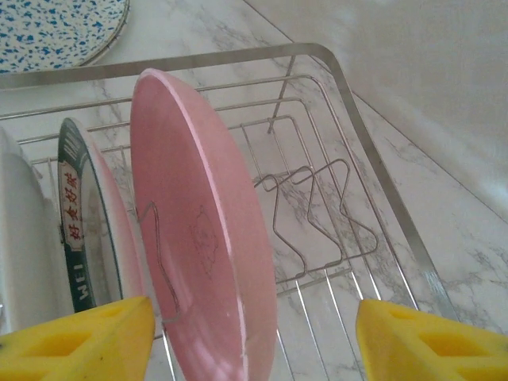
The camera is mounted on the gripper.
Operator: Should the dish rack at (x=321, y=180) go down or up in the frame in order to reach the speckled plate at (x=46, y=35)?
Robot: Up.
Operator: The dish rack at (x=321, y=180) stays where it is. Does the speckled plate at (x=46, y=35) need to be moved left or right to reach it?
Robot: Right.
